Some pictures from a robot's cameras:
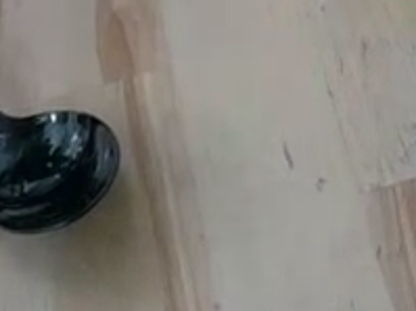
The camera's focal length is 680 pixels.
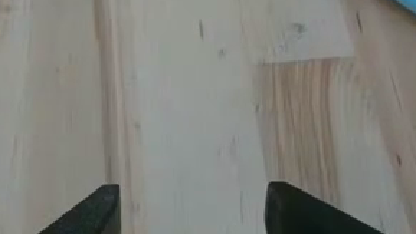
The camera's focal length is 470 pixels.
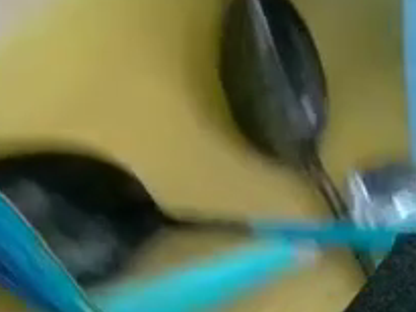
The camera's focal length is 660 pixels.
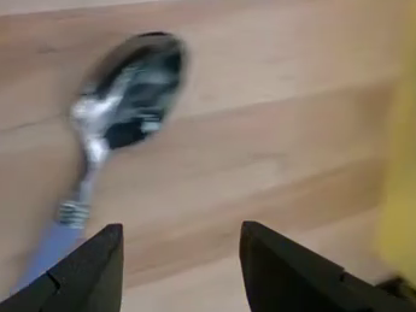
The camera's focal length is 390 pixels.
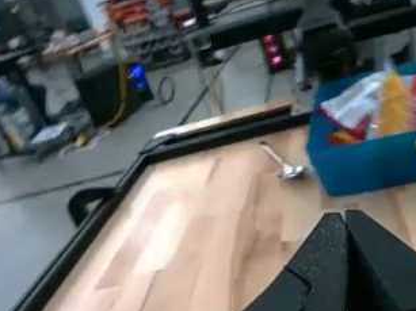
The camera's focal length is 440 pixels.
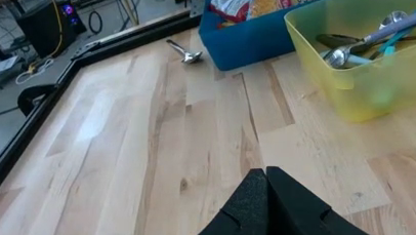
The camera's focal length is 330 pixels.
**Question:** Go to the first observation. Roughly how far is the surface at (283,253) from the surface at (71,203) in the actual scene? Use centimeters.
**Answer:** 5.8 centimeters.

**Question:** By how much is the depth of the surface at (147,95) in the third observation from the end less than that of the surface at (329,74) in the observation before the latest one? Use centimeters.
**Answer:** 56.2 centimeters.

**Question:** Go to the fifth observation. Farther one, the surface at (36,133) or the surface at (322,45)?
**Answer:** The surface at (36,133).

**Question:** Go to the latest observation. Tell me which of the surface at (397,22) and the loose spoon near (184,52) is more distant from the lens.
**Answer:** The loose spoon near (184,52).

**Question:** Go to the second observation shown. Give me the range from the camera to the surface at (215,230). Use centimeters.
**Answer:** 15.7 centimeters.

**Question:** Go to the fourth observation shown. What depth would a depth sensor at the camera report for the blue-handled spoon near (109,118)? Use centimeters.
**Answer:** 14.0 centimeters.

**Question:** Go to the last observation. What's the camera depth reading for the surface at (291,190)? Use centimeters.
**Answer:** 8.5 centimeters.

